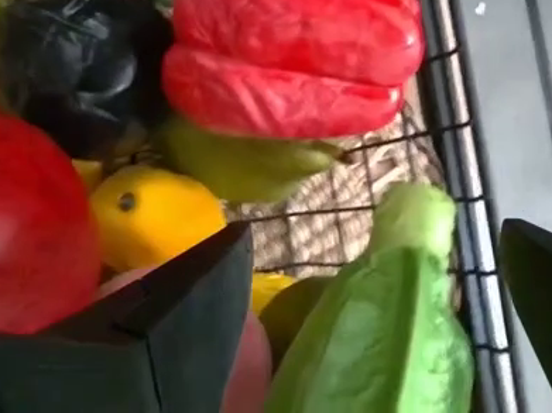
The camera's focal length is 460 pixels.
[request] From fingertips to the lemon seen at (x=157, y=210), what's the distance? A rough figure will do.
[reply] 88 millimeters
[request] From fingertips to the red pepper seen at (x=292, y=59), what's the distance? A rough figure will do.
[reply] 55 millimeters
